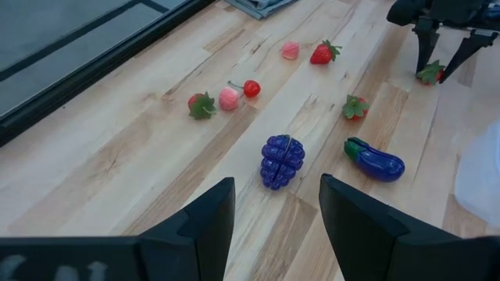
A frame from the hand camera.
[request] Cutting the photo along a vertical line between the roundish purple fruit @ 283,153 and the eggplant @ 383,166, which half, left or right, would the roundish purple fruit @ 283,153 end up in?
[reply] left
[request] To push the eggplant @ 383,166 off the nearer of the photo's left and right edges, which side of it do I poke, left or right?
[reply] left
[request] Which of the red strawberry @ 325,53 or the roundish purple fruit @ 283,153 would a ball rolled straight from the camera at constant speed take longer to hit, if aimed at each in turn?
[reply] the red strawberry
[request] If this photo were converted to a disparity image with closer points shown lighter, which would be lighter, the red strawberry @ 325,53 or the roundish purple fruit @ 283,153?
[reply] the roundish purple fruit
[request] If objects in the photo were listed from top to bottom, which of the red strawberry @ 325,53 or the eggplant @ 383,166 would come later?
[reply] the eggplant
